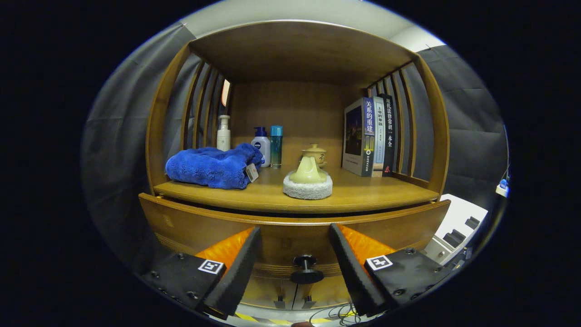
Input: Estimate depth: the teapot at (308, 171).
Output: Depth: 21.6cm.
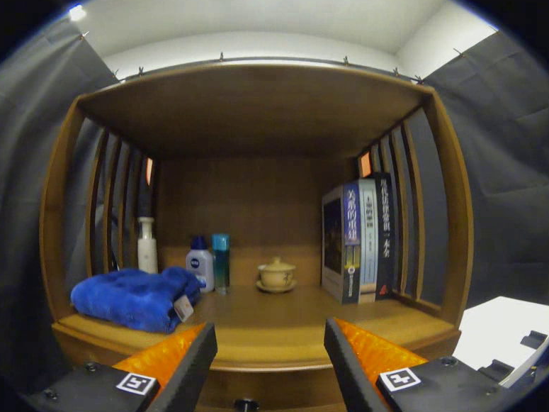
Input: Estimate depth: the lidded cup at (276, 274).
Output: Depth: 46.1cm.
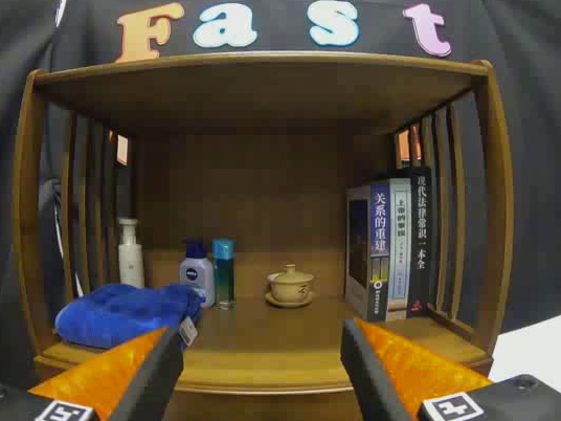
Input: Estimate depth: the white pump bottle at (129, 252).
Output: Depth: 57.3cm.
